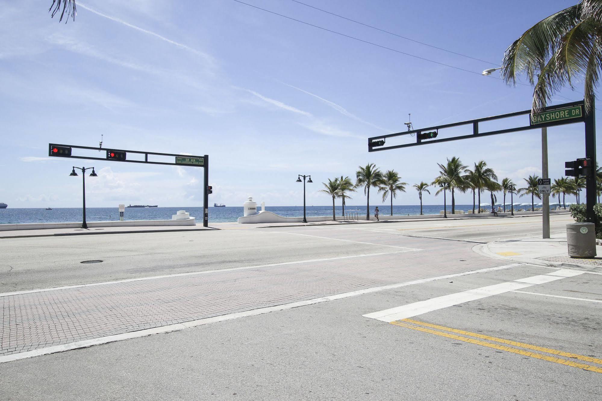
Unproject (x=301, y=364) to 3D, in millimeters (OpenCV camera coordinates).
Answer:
(10, 1803, 4066)

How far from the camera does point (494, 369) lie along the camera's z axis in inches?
155

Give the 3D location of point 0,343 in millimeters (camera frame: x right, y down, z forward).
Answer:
(-3819, 1822, 4688)

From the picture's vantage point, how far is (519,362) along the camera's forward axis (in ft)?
13.5

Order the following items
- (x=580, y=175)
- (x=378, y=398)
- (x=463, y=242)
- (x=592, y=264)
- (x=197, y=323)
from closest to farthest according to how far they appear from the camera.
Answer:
(x=378, y=398)
(x=197, y=323)
(x=592, y=264)
(x=580, y=175)
(x=463, y=242)

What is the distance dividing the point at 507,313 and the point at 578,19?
11.3 m

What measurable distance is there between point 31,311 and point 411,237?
1809cm

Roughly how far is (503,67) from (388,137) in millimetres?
9135

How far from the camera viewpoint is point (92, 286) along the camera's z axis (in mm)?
8008

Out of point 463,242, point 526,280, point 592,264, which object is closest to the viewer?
point 526,280

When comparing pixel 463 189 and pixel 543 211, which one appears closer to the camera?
pixel 543 211

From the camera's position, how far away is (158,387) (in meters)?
3.54

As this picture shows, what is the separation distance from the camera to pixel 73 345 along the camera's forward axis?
15.3ft

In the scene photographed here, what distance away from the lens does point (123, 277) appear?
9023 millimetres

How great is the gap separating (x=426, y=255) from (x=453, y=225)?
21.1 metres

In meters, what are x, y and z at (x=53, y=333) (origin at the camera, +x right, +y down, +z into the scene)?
(-3.41, 1.83, 5.10)

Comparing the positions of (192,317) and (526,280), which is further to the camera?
(526,280)

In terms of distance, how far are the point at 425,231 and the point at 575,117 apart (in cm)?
1243

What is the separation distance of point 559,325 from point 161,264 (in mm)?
9751

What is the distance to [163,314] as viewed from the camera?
5.99 metres

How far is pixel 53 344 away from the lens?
469cm

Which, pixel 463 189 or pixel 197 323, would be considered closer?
pixel 197 323

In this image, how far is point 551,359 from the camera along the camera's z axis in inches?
165
